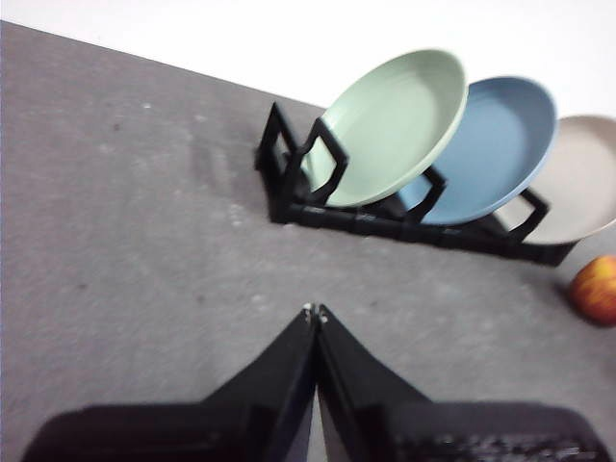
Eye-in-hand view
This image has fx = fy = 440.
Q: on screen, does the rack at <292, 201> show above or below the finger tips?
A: Above.
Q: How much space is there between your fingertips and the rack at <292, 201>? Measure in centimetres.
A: 28.5 cm.
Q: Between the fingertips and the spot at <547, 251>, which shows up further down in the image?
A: The fingertips.
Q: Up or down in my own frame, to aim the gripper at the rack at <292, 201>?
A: Down.
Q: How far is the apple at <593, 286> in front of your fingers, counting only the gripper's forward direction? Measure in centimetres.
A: 30.4 cm.
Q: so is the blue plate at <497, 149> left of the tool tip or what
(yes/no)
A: No.
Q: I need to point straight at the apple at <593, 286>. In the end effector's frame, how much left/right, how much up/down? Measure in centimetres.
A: Right by 29.7 cm and down by 14.7 cm.
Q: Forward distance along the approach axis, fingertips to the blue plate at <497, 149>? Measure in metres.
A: 0.372 m.
